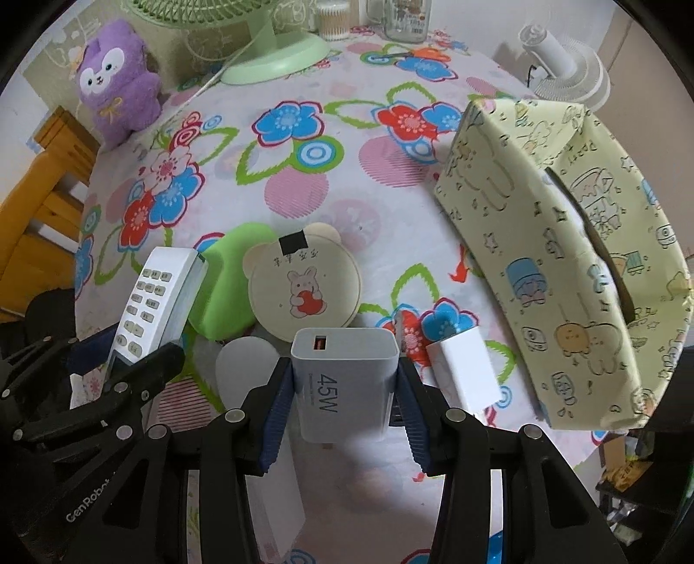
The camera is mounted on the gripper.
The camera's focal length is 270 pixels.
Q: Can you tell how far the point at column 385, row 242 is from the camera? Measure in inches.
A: ~7.5 in
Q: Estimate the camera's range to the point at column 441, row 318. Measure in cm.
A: ~17.4 cm
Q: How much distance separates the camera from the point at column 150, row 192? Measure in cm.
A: ~22.2 cm
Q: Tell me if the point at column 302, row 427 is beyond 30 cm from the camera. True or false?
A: false
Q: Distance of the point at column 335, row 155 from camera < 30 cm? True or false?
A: true
